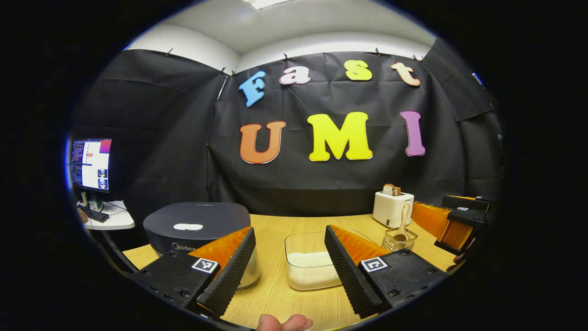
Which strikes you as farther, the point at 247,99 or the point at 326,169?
the point at 247,99

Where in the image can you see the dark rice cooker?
(195, 223)

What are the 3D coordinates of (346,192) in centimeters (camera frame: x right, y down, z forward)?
(27.0, 14.8, 69.3)

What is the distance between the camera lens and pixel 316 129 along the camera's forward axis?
2.428ft

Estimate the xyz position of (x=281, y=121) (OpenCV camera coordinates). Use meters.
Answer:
(-0.068, -0.309, 0.831)

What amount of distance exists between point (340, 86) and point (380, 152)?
1.569 ft

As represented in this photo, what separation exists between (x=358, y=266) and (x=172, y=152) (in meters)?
1.051

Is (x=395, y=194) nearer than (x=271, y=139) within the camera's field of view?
Yes

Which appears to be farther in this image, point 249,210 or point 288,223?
point 249,210

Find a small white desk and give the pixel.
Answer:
(112,222)

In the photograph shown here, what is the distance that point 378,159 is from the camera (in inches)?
24.72

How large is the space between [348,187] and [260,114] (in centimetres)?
73.6

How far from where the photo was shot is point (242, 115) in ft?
3.034

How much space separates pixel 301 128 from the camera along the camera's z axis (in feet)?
2.565

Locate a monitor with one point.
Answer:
(90, 164)

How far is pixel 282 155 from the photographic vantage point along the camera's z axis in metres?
0.800

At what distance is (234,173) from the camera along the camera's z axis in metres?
0.853

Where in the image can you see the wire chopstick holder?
(399, 240)

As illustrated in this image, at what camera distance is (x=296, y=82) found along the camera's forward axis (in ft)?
2.616

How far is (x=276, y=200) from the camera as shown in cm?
78.9

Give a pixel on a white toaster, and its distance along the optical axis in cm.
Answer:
(392, 207), 45.7 cm

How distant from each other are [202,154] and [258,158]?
0.442 metres
